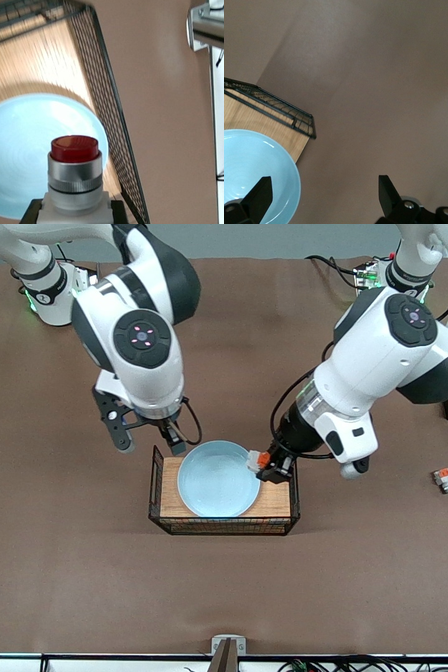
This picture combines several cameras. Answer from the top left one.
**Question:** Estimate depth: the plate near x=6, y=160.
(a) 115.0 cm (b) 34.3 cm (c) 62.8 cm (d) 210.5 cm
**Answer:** b

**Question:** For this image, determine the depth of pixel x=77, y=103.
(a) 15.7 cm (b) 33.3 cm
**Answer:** b

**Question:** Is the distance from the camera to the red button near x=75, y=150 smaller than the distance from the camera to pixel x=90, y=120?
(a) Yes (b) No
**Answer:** a

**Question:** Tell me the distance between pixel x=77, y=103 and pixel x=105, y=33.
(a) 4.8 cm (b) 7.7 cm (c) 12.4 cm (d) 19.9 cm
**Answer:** d

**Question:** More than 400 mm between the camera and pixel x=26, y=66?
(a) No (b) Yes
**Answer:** a

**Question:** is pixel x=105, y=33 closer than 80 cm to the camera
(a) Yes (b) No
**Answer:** a

